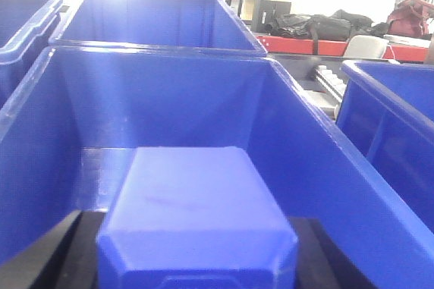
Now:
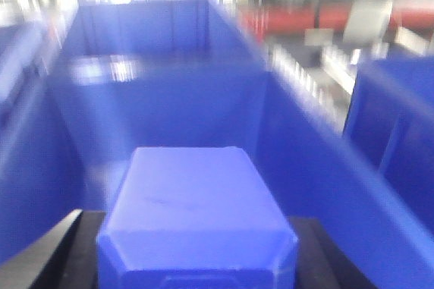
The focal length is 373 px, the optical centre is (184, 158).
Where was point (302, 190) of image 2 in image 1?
[289, 175]
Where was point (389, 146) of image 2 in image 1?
[373, 144]
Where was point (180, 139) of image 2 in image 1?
[177, 124]
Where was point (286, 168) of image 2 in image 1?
[275, 157]
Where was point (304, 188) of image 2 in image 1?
[291, 172]
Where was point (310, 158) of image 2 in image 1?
[299, 143]
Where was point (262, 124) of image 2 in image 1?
[256, 118]
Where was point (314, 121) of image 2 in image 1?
[305, 107]
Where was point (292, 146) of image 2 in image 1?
[283, 134]
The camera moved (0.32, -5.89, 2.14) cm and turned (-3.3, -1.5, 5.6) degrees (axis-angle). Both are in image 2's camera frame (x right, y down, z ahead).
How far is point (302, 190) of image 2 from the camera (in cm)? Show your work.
In image 1: (289, 175)
Lens distortion: small
Corrected for the turn = (289, 175) rotated by (3.3, 1.5, -5.6) degrees = (300, 143)
Disparity in y = 143 - 190 = -47 px
Pixels from centre = 143 - 158 = -15 px
Depth = (focal length · move down - pixels from centre · move ahead) / disparity = (373 · (-5.89) - (-15) · 2.14) / (-47) = (-2196.97 - (-32.1)) / (-47) = -2164.87 / (-47) = 46.1 cm
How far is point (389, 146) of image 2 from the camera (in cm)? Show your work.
In image 1: (373, 144)
Lens distortion: small
Corrected for the turn = (373, 144) rotated by (3.3, 1.5, -5.6) degrees = (383, 103)
Disparity in y = 103 - 146 = -43 px
Pixels from centre = 103 - 158 = -55 px
Depth = (focal length · move down - pixels from centre · move ahead) / disparity = (373 · (-5.89) - (-55) · 2.14) / (-43) = (-2196.97 - (-117.7)) / (-43) = -2079.27 / (-43) = 48.4 cm
